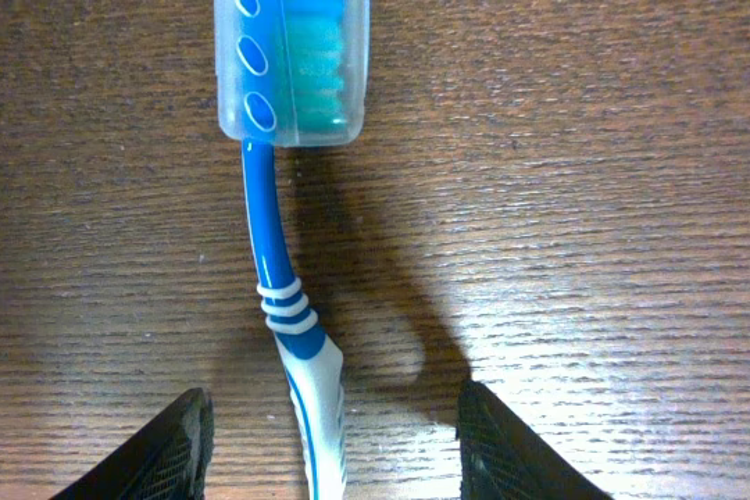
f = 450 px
What is the vertical displacement of the toothbrush located at 289,42 from the gripper axis in the end effector's frame? (in millimeters) 71 millimetres up
What's the lateral misalignment of the toothbrush located at 289,42 relative to the jaws? (in millimeters) 4 millimetres left
Range to the toothbrush located at 289,42? (in millimeters) Approximately 69 millimetres
